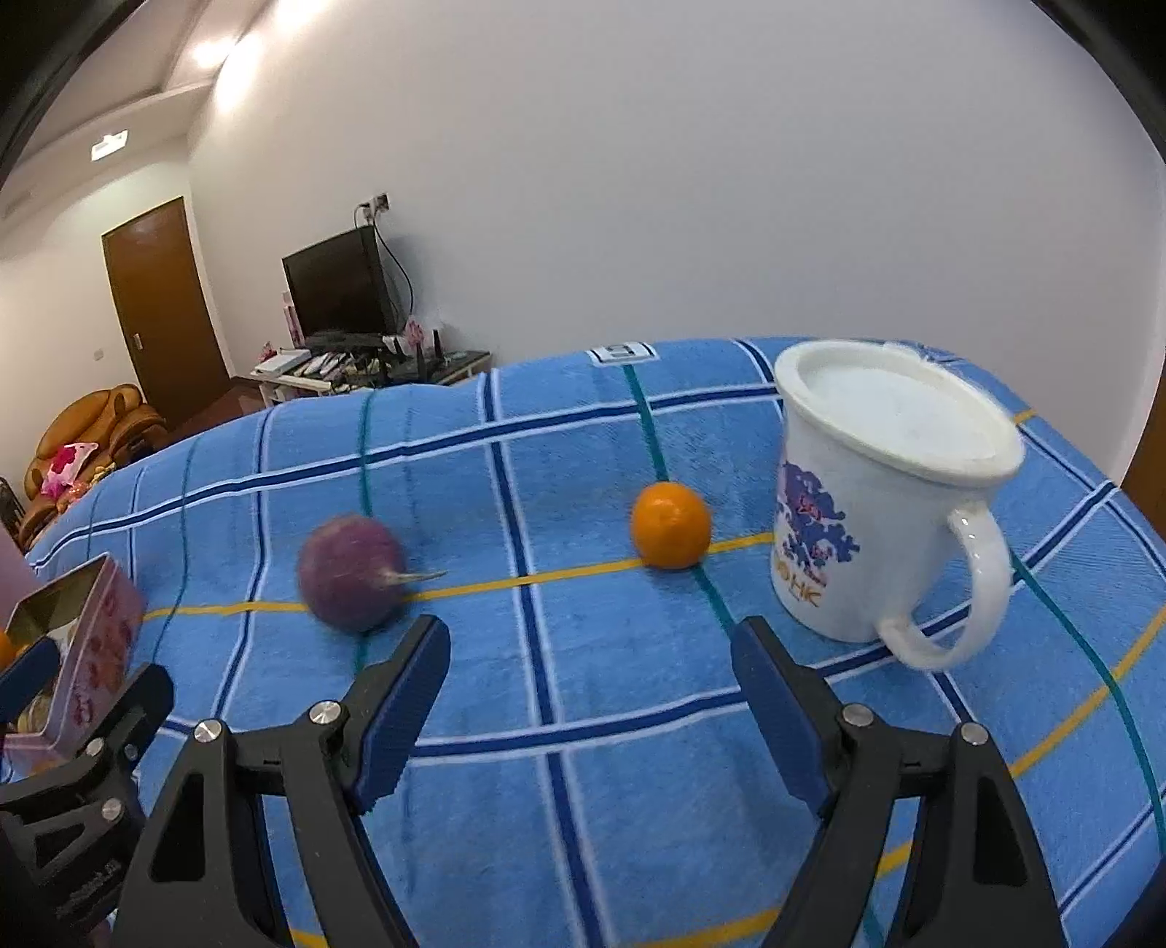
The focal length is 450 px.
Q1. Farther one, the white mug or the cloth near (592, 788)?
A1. cloth

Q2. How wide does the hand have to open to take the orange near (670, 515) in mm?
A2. 36

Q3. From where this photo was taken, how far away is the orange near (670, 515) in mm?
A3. 190

